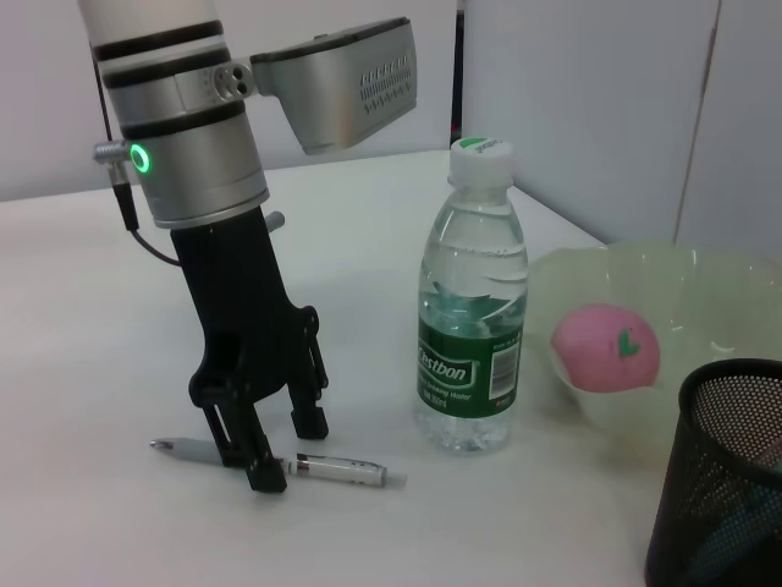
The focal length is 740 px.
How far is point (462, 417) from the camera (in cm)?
41.9
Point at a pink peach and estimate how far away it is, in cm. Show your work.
Location: (605, 346)
Edges: (552, 347), (659, 347)
Apparent span = 659 - 552 = 107 px
Actual span ≈ 6.4 cm
Distance = focal length · actual span / apparent span = 740 · 6.4 / 107 = 44.3 cm
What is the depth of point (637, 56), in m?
0.62
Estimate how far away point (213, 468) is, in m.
0.42
